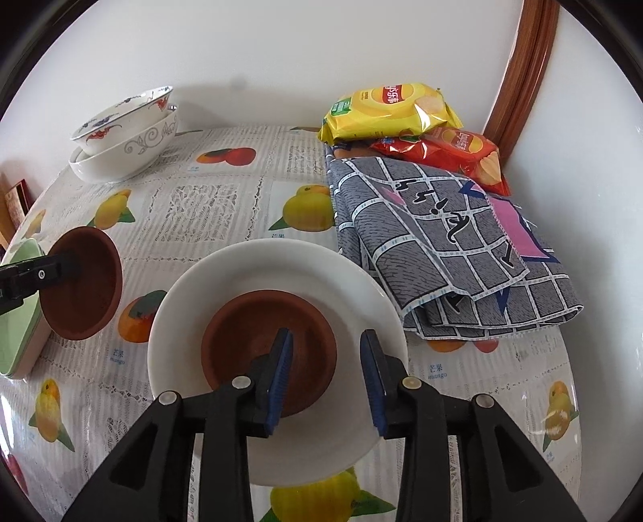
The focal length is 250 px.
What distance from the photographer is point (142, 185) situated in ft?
0.779

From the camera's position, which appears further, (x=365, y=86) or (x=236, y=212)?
(x=365, y=86)

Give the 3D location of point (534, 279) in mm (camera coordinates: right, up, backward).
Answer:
(212, -6, -187)

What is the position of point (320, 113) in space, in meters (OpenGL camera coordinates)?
(-0.011, 0.281, -0.370)

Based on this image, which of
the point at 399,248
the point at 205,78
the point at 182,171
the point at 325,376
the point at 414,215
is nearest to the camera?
the point at 325,376

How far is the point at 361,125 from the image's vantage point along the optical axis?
274mm

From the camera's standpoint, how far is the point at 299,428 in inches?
4.28

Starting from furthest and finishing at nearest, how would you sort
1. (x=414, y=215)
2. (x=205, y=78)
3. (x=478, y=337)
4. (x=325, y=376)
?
(x=205, y=78)
(x=414, y=215)
(x=478, y=337)
(x=325, y=376)

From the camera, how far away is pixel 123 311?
6.01 inches

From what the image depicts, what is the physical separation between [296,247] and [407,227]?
0.253ft

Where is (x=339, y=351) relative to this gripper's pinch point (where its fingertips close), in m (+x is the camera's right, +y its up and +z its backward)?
(0.006, -0.007, -0.003)

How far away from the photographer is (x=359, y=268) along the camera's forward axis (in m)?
0.130

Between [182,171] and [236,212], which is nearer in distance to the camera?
[236,212]

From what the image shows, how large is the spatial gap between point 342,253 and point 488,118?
19.57 inches

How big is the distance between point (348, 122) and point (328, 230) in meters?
0.163

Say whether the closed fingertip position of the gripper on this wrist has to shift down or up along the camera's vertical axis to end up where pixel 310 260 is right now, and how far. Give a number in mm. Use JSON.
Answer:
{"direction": "up", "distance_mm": 44}

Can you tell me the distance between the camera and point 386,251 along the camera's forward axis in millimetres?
146

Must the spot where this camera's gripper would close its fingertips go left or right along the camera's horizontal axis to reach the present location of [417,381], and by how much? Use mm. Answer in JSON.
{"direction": "right", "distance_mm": 31}

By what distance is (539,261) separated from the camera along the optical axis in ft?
0.645

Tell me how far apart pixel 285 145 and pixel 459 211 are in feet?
0.829

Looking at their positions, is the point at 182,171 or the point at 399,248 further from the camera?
the point at 182,171

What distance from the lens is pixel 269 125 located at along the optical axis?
0.374m

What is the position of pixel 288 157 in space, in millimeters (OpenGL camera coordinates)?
(-51, 155, -302)

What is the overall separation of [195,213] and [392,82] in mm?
386

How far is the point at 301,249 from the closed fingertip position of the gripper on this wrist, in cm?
5.2

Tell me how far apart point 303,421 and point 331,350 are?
0.137 ft

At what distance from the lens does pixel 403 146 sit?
0.295 m
